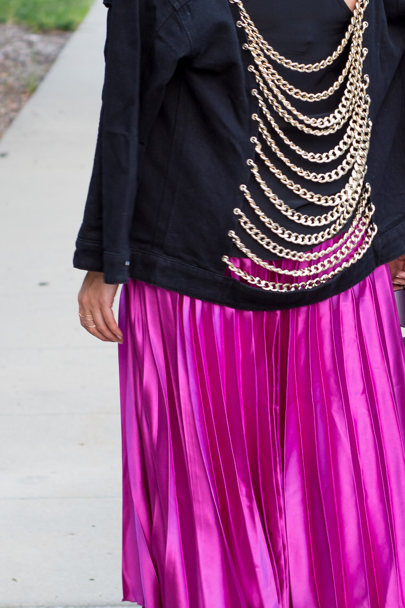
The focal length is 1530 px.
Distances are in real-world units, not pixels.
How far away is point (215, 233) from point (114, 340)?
0.88 feet

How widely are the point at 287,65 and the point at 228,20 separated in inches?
5.4

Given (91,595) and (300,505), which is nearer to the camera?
(300,505)

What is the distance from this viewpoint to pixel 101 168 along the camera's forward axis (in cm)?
258

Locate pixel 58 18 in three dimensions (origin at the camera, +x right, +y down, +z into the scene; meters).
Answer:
(-1.16, -2.30, 12.38)

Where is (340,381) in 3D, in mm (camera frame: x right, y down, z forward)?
(245, 137, 2711)

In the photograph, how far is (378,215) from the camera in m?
2.76

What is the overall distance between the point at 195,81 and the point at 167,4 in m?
0.14

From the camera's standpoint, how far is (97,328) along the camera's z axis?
2.71 metres

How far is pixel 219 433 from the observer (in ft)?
8.81

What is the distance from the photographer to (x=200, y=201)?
2617mm

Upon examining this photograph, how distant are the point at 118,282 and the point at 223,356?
0.23m

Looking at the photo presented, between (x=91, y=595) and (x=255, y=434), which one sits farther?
(x=91, y=595)

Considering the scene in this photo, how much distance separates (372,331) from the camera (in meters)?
2.75

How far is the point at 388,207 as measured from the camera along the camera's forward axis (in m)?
2.79

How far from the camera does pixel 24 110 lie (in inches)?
369

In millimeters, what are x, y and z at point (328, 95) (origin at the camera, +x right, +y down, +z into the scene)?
(217, -358, 2620)

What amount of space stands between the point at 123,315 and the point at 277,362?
0.29 metres

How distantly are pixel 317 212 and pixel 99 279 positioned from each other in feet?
1.30

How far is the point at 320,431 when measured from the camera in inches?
106
